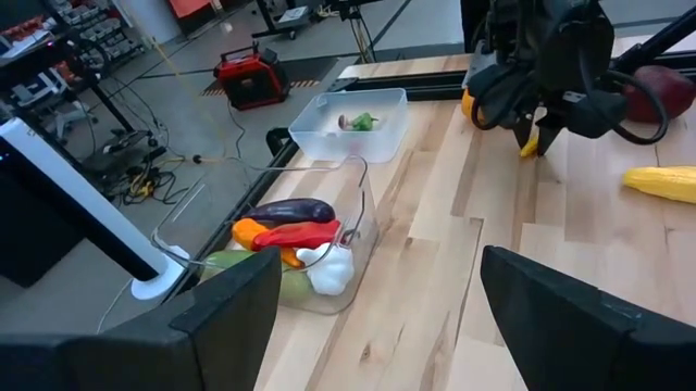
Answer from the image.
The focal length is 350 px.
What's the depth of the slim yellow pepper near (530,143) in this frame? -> Roughly 19.4 in from the viewpoint.
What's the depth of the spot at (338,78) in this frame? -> Roughly 33.5 in from the viewpoint.
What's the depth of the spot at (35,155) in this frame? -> Roughly 50.9 in from the viewpoint.
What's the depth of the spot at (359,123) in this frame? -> Roughly 25.4 in from the viewpoint.
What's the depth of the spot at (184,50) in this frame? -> Roughly 195.2 in from the viewpoint.
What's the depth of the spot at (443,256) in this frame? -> Roughly 16.5 in from the viewpoint.
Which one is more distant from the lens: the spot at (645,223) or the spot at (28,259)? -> The spot at (28,259) is further away.
